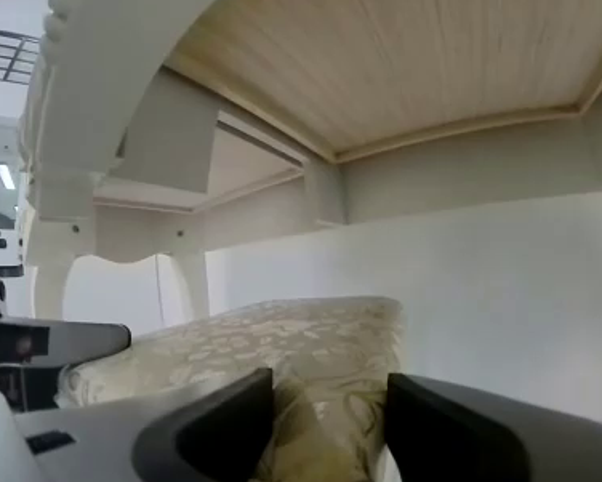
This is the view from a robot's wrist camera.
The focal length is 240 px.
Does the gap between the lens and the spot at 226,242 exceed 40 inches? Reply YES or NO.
NO

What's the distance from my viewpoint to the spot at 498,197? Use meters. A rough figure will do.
I'd say 0.25 meters.

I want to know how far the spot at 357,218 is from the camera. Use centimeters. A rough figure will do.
I'd estimate 36 centimeters.

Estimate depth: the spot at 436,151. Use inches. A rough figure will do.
The depth is 11 inches.

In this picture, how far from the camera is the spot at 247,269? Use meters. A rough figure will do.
The camera is 0.60 meters from the spot at 247,269.

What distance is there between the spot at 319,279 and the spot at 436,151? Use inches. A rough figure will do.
About 12 inches apart.

